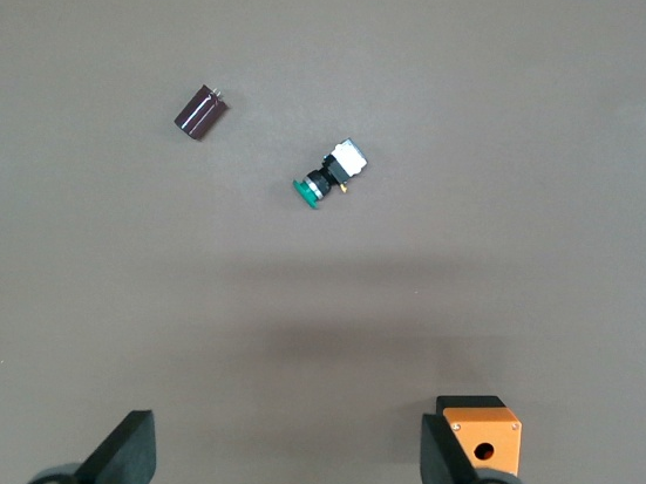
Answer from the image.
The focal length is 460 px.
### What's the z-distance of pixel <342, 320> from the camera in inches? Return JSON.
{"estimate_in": 21.0}

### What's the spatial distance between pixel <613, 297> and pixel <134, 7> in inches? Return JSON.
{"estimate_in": 24.8}

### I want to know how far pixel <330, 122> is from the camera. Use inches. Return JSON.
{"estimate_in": 19.8}

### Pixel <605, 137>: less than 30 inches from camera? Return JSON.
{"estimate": true}

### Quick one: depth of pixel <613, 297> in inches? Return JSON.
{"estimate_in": 20.9}

